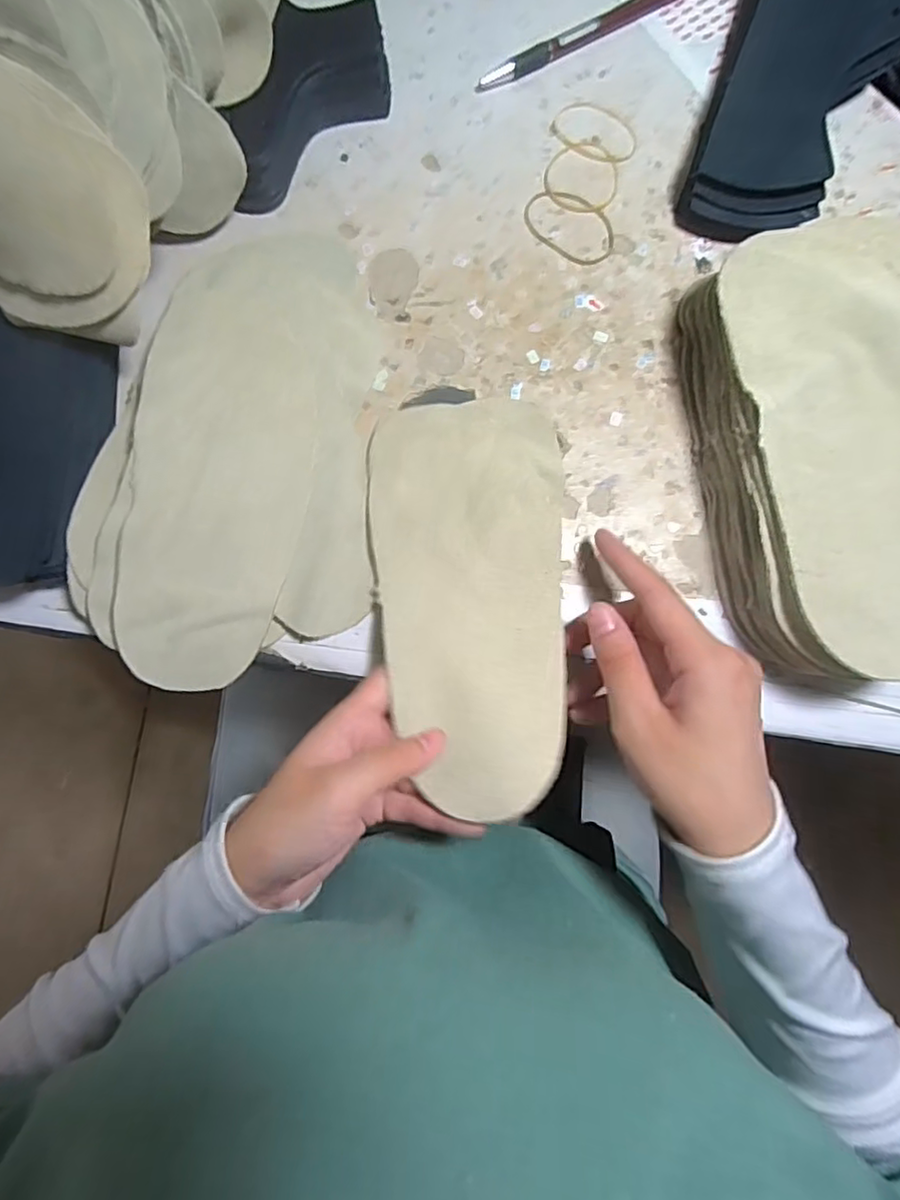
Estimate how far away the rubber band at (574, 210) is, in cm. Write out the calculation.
Edge pixels: (523, 209), (614, 247)
True size ≈ 5.6 cm
Size in pixels = √((614 - 523)² + (247 - 209)²) = 99 px
Focal length ≈ 610 px
Depth = focal length · true size / size in pixels = 610 · 5.6 / 99 = 34.5 cm
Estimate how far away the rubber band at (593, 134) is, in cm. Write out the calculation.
Edge pixels: (552, 119), (636, 146)
True size ≈ 5.2 cm
Size in pixels = √((636 - 552)² + (146 - 119)²) = 88 px
Depth = focal length · true size / size in pixels = 610 · 5.2 / 88 = 36.0 cm
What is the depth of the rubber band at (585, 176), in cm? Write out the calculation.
Edge pixels: (541, 181), (618, 180)
True size ≈ 4.5 cm
Size in pixels = √((618 - 541)² + (181 - 180)²) = 77 px
Depth = focal length · true size / size in pixels = 610 · 4.5 / 77 = 35.6 cm
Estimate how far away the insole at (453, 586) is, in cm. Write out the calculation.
Edge pixels: (471, 399), (471, 824)
True size ≈ 20.9 cm
Size in pixels = 824 - 399 = 425 px
Depth = focal length · true size / size in pixels = 610 · 20.9 / 425 = 30.0 cm
